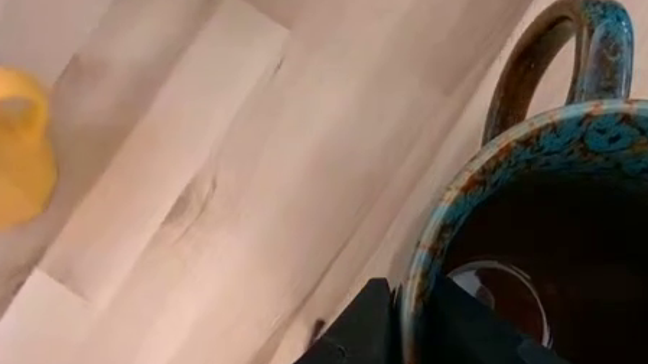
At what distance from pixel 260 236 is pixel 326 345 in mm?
197

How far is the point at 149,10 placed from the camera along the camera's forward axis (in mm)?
274

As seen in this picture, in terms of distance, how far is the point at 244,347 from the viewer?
264 millimetres

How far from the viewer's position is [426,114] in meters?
0.259

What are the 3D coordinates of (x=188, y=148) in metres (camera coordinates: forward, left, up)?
(0.269, 0.074, 0.018)

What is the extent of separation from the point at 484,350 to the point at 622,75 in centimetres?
7.5

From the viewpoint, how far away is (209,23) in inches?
10.64

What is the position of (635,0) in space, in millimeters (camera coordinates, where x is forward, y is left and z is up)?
(209, -144, 84)

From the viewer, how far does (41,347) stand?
0.275 m

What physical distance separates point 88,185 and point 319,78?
14.1 centimetres

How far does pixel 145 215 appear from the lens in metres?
0.271

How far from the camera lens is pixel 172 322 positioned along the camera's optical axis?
26.8cm

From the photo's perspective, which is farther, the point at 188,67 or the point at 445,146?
the point at 188,67

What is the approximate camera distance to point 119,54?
274 millimetres

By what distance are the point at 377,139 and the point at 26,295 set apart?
0.710 feet

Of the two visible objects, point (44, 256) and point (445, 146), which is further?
point (44, 256)

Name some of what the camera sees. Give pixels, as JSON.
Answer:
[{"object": "dark brown-teal mug", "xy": [632, 227]}]

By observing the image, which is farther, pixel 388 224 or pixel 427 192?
pixel 388 224
